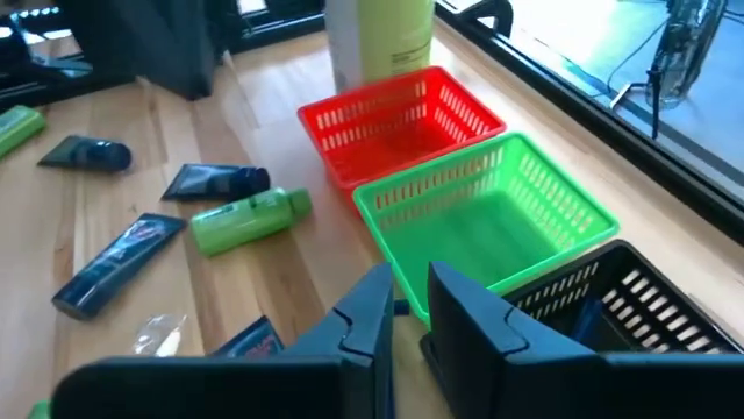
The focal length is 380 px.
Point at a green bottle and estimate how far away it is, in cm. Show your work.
Position in the image: (262, 214)
Opposite edges: (195, 237), (309, 200)
Apparent size = √((309 - 195)² + (237 - 200)²) = 120 px
Real size ≈ 9.3 cm
Distance from the camera = focal length × real size / apparent size = 380 × 9.3 / 120 = 29.5 cm
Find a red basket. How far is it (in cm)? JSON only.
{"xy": [396, 122], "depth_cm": 39.1}
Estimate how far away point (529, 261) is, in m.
0.291
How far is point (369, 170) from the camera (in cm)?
36.1
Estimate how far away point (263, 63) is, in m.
0.494
